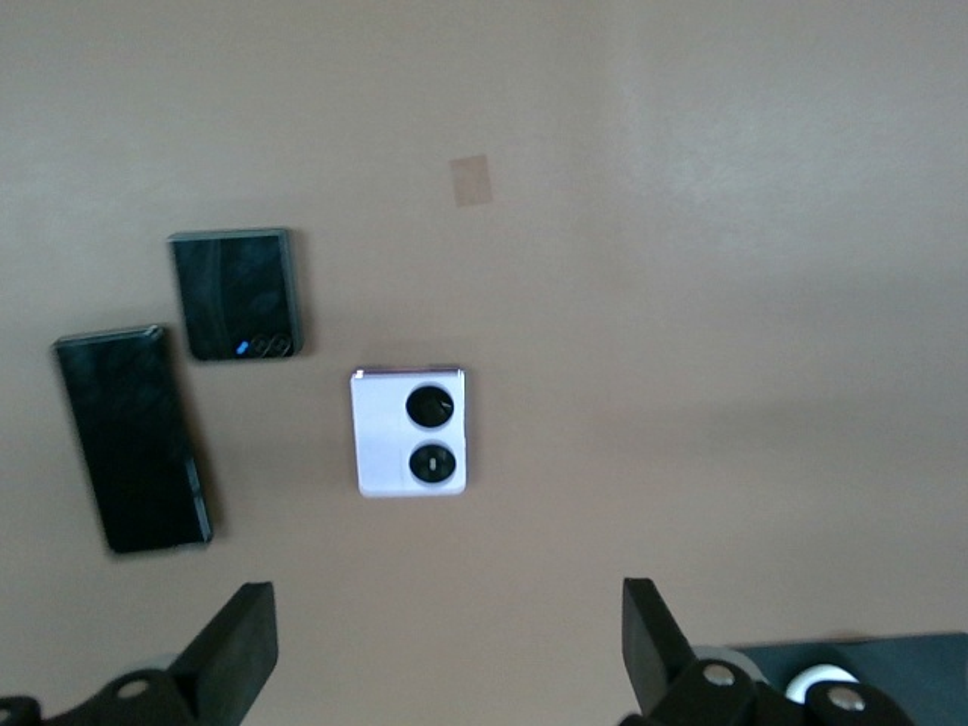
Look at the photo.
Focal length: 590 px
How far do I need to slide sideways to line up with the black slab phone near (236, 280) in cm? 15.0 centimetres to the left
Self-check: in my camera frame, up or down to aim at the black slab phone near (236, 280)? Up
